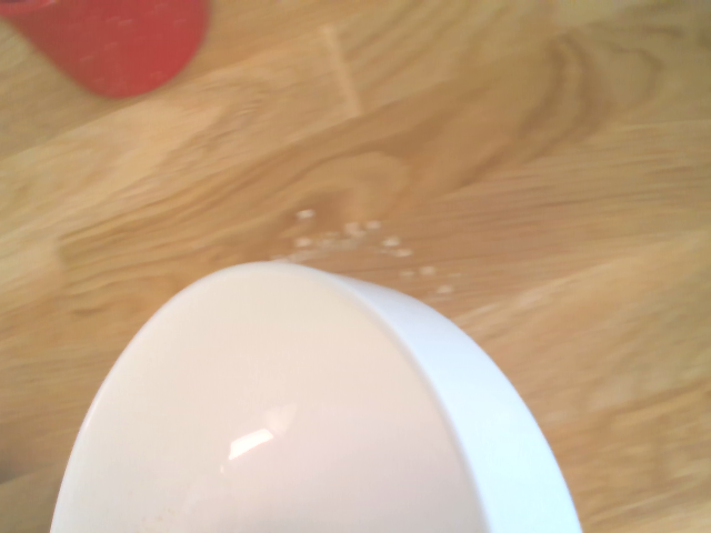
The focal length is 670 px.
Question: How far off is the point at <118, 159> from whoever took this picture?
Answer: 12.5in

Question: Determine whether the point at <200, 69> is positioned farther from the camera than the point at <486, 215>.
Answer: yep

Question: Is the point at <401, 27> further away from the camera than the point at <629, 304>?
Answer: yep

Question: At what distance from the camera does the point at <647, 64> appear?
Answer: 11.0in

